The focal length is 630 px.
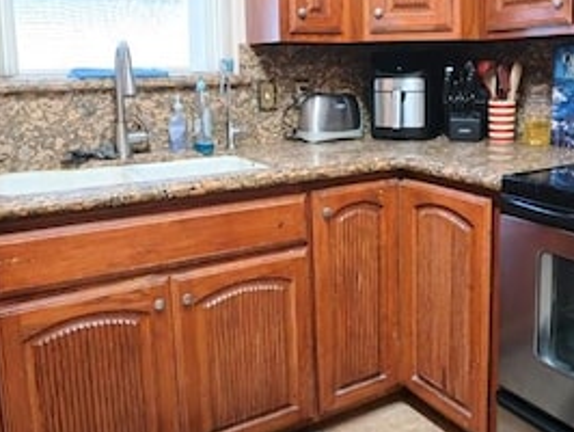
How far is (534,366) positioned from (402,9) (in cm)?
123

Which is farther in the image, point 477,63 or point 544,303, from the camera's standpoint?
point 477,63

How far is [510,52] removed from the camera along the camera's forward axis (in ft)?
7.45

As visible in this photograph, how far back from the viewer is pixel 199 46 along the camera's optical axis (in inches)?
93.5

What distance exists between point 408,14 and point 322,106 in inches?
19.1

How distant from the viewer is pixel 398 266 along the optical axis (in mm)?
2024

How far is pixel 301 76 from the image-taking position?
2.47m

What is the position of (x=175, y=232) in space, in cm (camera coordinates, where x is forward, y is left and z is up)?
(171, 28, -3)

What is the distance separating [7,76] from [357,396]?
1533 millimetres

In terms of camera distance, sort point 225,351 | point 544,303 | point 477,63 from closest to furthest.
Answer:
point 544,303 → point 225,351 → point 477,63

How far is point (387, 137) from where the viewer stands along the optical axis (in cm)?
238

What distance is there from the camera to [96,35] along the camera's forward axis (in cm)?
224

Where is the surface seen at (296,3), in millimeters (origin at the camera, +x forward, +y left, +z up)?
(2135, -39, 748)

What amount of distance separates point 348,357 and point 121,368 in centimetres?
70

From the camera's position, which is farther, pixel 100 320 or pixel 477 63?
pixel 477 63

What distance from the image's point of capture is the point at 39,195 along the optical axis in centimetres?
159

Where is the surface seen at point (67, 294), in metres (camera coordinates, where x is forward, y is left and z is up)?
(1.65, 0.52, -0.18)

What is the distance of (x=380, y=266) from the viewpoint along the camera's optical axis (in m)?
2.02

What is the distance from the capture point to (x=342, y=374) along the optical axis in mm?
2070

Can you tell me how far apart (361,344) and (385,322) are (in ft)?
0.34

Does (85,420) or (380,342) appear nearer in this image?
(85,420)

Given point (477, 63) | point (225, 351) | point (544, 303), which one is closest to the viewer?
point (544, 303)

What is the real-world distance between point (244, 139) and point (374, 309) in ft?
2.74
